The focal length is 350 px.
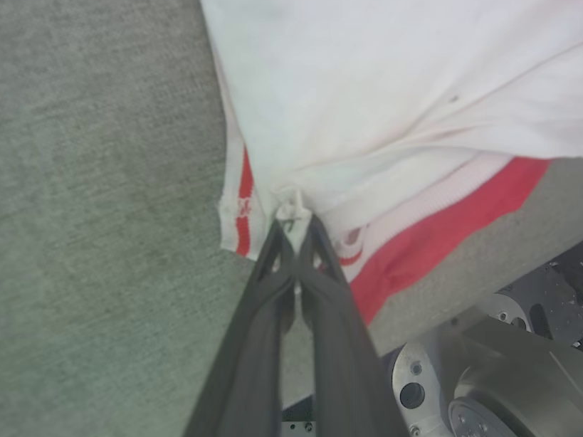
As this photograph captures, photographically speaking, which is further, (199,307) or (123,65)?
(199,307)

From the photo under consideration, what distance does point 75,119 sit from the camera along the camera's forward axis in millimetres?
90

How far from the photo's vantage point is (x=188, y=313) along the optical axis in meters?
0.113

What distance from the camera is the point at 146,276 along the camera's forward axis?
10.5cm

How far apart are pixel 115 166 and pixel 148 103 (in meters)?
0.019

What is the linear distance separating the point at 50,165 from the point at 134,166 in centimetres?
2.0

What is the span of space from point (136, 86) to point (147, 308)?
6.3 centimetres

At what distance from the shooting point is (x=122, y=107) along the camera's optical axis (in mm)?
90

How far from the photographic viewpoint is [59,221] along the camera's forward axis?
0.095 meters

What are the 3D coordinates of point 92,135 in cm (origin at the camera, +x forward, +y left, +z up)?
(9.1, 5.0, 2.1)

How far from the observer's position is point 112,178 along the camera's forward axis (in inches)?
3.73

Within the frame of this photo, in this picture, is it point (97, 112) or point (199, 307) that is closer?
point (97, 112)

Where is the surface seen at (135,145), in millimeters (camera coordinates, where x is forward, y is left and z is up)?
(94, 41, 19)

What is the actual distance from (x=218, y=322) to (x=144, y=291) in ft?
0.086

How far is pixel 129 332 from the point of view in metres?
0.108

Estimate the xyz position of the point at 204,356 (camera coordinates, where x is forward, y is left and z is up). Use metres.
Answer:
(0.121, 0.028, -0.046)

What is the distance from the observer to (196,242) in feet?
0.353

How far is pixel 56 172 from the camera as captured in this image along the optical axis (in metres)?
0.092

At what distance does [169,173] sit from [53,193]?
0.029m
